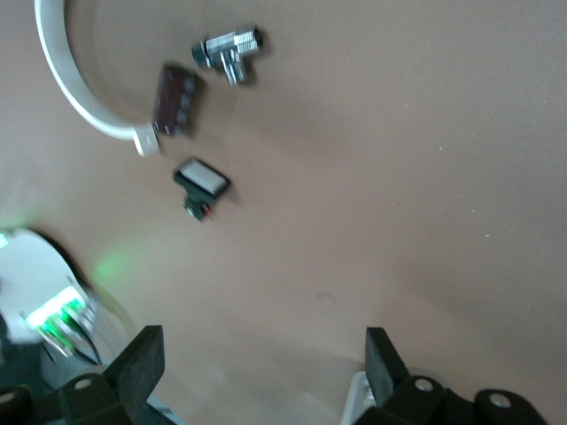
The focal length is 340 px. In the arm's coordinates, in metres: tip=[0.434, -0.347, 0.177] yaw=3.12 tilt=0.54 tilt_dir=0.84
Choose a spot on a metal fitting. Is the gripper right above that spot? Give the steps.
Metal fitting: at (228, 50)
Spot straight below the gripper: (347, 194)
Error right in the picture ≈ -0.099 m
Error up in the picture ≈ 0.121 m
Picture right, in the arm's axes = (cos(yaw), sin(yaw)) = (cos(3.12), sin(3.12)) = (-1.000, 0.022)
Picture up, in the arm's axes = (-sin(yaw), cos(yaw)) = (-0.022, -1.000)
Move = error right × picture right + error up × picture up = -0.099 × (-1.000, 0.022) + 0.121 × (-0.022, -1.000) = (0.096, -0.123) m
Goal = tip + move = (0.434, -0.347) + (0.096, -0.123) = (0.530, -0.470) m
Length of the move = √(0.096² + (-0.123)²) = 0.156 m
Lined up (within 0.02 m)? 0.156 ≥ 0.02, so no
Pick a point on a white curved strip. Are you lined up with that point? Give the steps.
White curved strip: at (71, 84)
Spot straight below the gripper: (347, 194)
Error right in the picture ≈ -0.297 m
Error up in the picture ≈ 0.091 m
Picture right, in the arm's axes = (cos(yaw), sin(yaw)) = (cos(3.12), sin(3.12)) = (-1.000, 0.022)
Picture up, in the arm's axes = (-sin(yaw), cos(yaw)) = (-0.022, -1.000)
Move = error right × picture right + error up × picture up = -0.297 × (-1.000, 0.022) + 0.091 × (-0.022, -1.000) = (0.295, -0.098) m
Goal = tip + move = (0.434, -0.347) + (0.295, -0.098) = (0.729, -0.445) m
Length of the move = √(0.295² + (-0.098)²) = 0.311 m
Lined up (within 0.02 m)? 0.311 ≥ 0.02, so no
